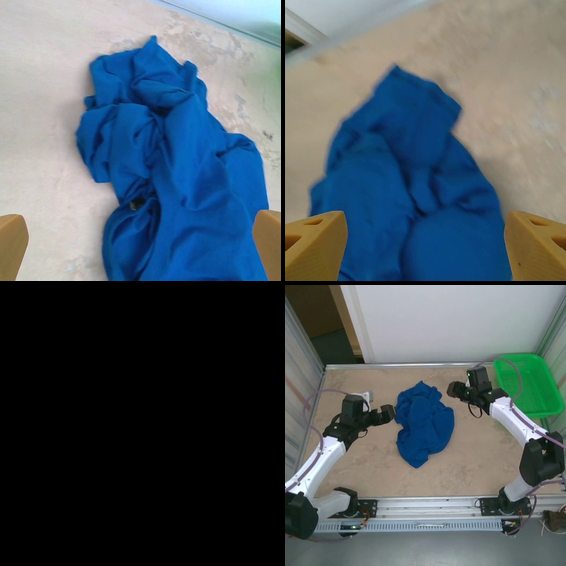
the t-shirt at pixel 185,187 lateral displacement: right by 5 centimeters
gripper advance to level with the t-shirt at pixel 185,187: 13 centimeters
